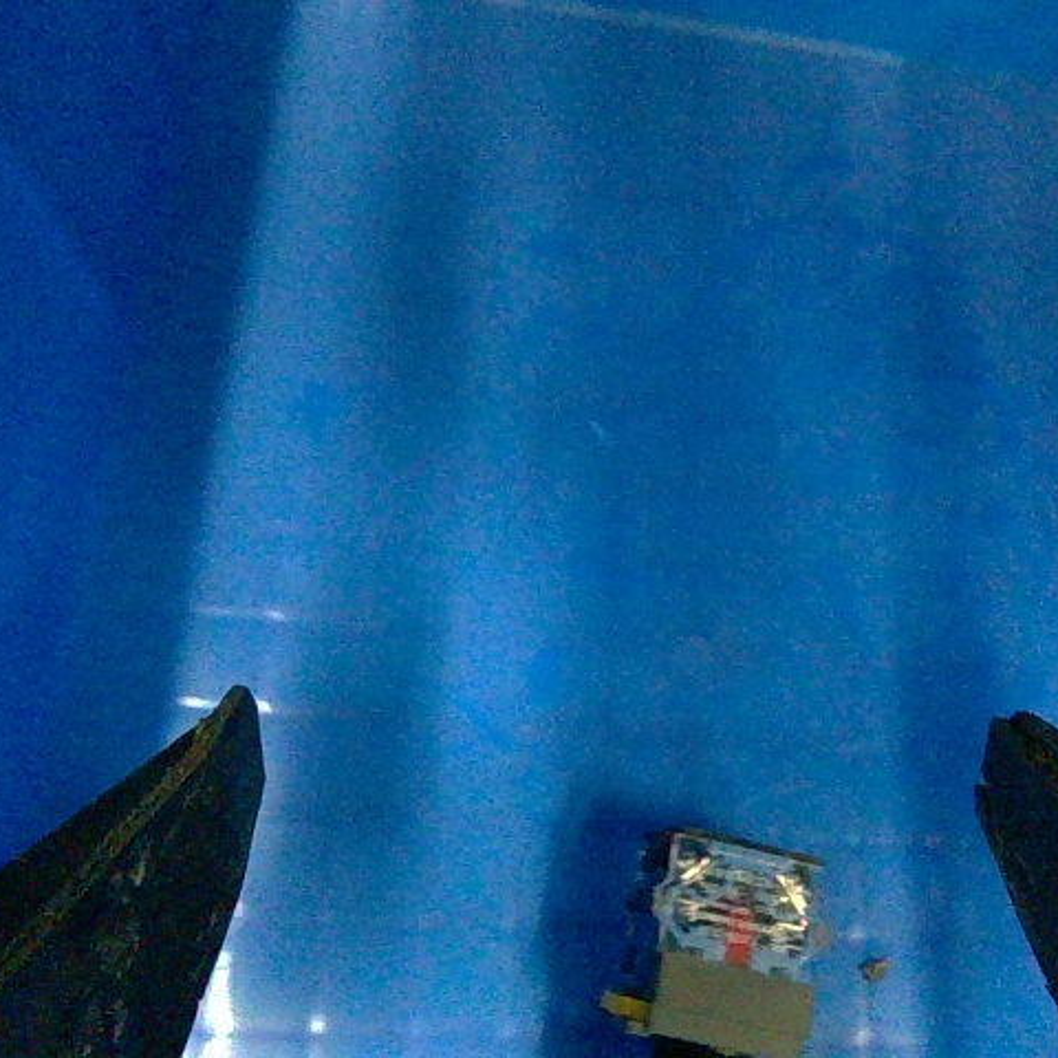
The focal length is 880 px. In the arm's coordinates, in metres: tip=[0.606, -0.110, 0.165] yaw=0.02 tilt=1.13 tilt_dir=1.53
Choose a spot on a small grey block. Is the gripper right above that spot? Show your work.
Small grey block: at (721, 975)
Spot straight below the gripper: (506, 936)
Error right in the picture ≈ 0.038 m
Error up in the picture ≈ -0.012 m
Picture right, in the arm's axes = (cos(yaw), sin(yaw)) = (cos(0.02), sin(0.02)) = (1.000, 0.020)
Picture up, in the arm's axes = (-sin(yaw), cos(yaw)) = (-0.020, 1.000)
Move = error right × picture right + error up × picture up = 0.038 × (1.000, 0.020) + (-0.012) × (-0.020, 1.000) = (0.038, -0.011) m
Target = tip + move = (0.606, -0.110) + (0.038, -0.011) = (0.644, -0.121) m
Length of the move = √(0.038² + (-0.011)²) = 0.040 m
Lined up (within 0.02 m)? 0.040 ≥ 0.02, so no
